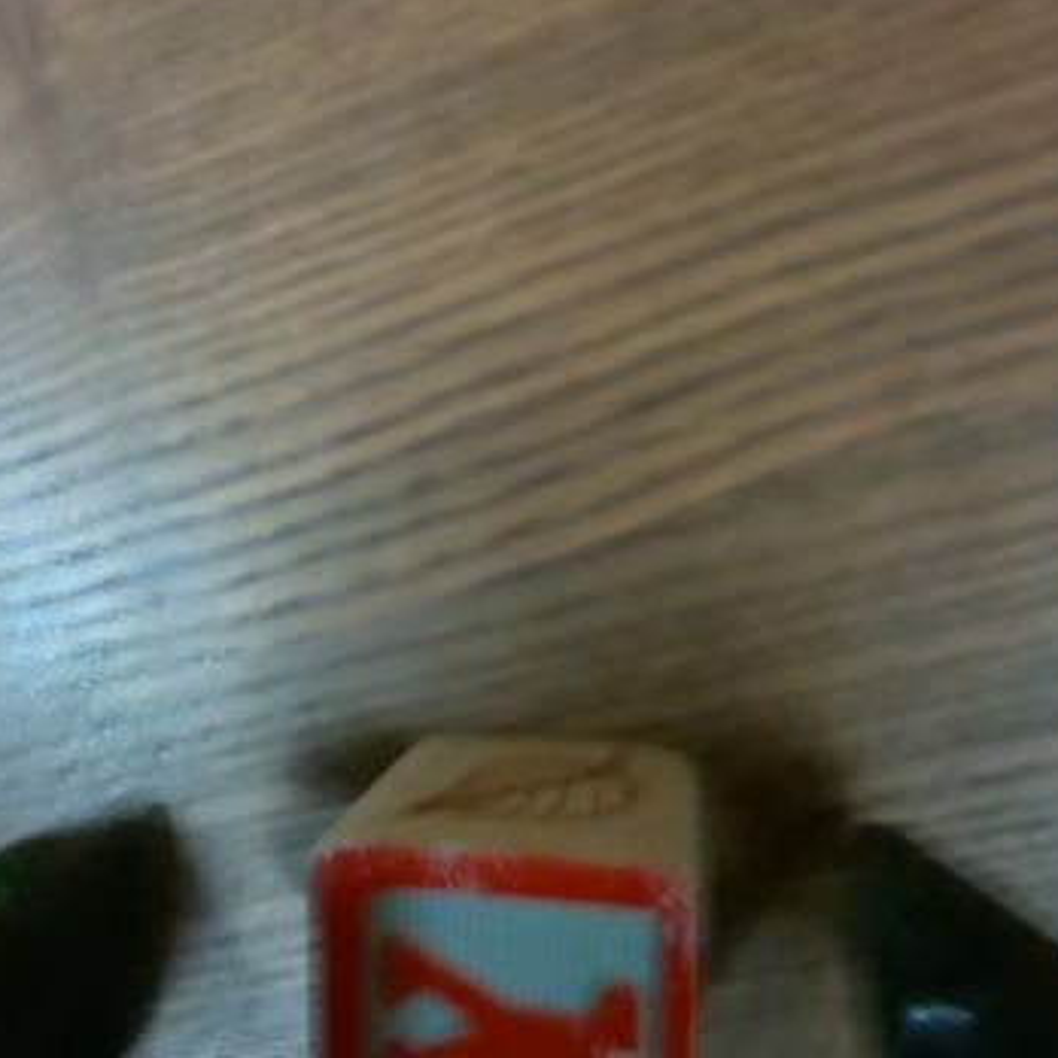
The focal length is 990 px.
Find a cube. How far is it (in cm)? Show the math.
Location: (506, 864)
Opposite edges: (314, 896), (703, 896)
Size in pixels = 703 - 314 = 389 px
Real size ≈ 3.0 cm
Distance = focal length · real size / size in pixels = 990 · 3.0 / 389 = 7.6 cm
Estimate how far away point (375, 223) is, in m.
0.104
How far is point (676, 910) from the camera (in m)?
0.072
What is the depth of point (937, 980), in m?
0.073
